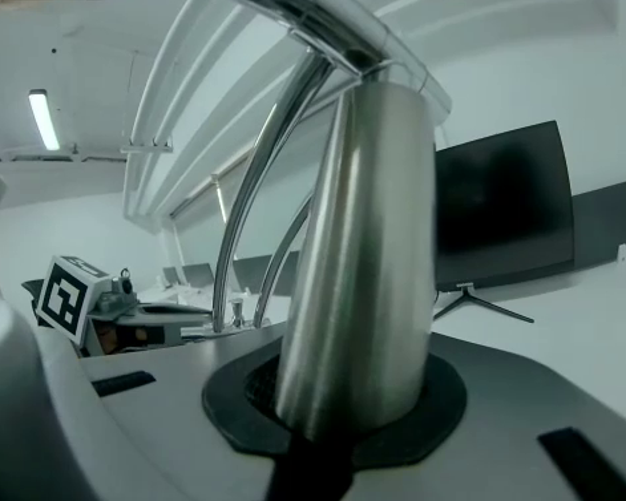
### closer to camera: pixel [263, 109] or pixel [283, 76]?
Pixel [283, 76].

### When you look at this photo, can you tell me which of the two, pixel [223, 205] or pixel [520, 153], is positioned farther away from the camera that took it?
Pixel [223, 205].

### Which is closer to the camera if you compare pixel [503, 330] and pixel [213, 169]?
Pixel [503, 330].

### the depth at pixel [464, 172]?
351 millimeters.

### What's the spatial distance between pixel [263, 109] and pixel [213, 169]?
892 millimeters.

